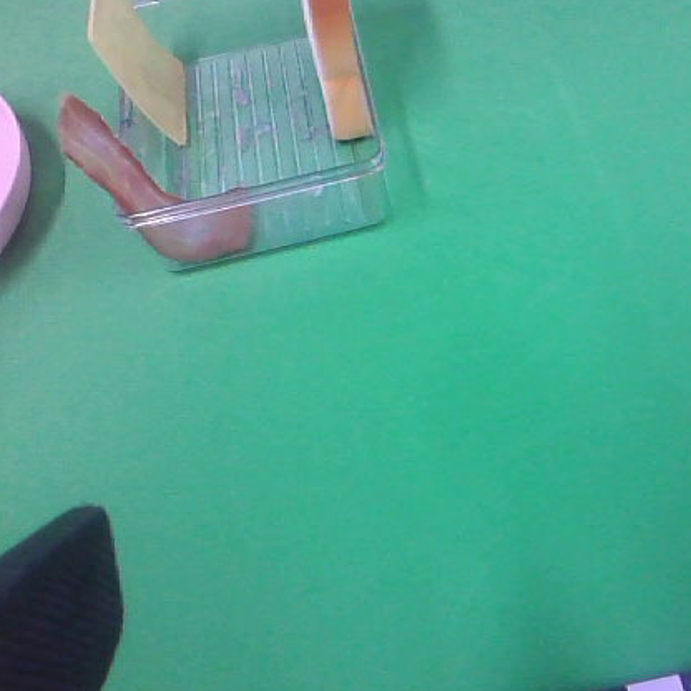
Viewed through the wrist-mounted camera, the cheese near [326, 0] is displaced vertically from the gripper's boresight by 79 mm up.
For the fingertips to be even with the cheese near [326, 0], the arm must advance 320 mm.
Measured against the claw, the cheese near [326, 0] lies left.
